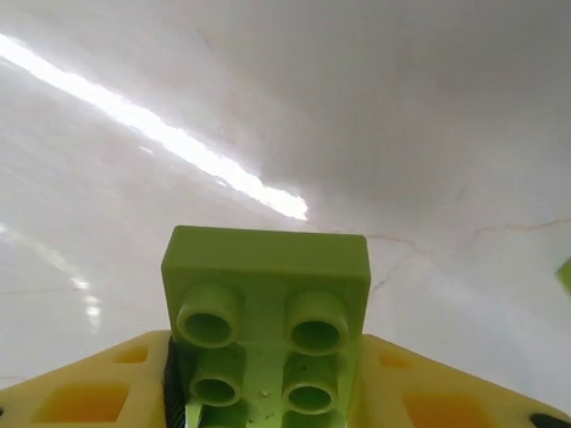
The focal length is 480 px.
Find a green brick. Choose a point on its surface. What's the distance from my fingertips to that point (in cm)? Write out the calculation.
Where the fingertips would meet: pixel (264, 356), depth ≈ 9.4 cm
Green brick: pixel (266, 306), depth ≈ 7.8 cm
Forward = object depth - fingertip depth = 7.8 - 9.4 = -1.6 cm
Right of the fingertips ≈ 0.0 cm
Down from the fingertips ≈ -1.4 cm
Distance = sqrt(forward^2 + right^2 + down^2) = sqrt((-1.6)^2 + 0.0^2 + (-1.4)^2) = 2.1 cm
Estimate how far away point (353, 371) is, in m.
0.078
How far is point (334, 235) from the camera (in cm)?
8.1
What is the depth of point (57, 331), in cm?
19.4
